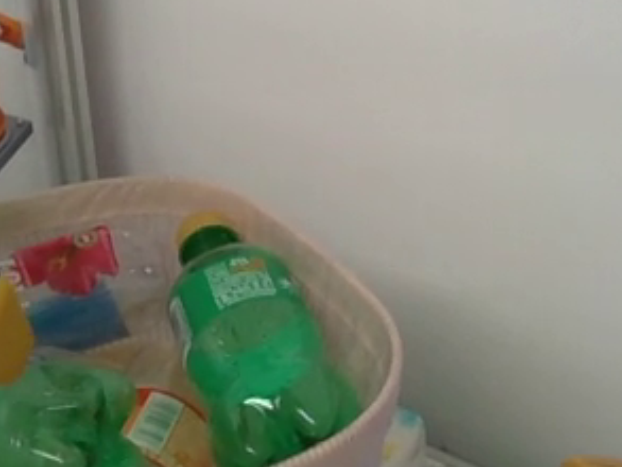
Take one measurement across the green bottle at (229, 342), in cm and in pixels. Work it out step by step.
Actual span ≈ 5.6 cm
Edge pixels: (186, 364), (303, 306)
Span in pixels = √((303 − 186)² + (364 − 306)²) = 131 px
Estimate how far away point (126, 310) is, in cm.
44.4
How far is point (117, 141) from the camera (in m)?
0.872
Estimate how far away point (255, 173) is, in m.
0.762
